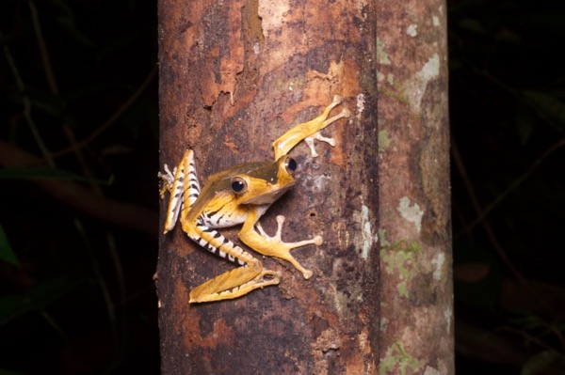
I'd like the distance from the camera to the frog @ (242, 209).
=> 28.0 centimeters or so.
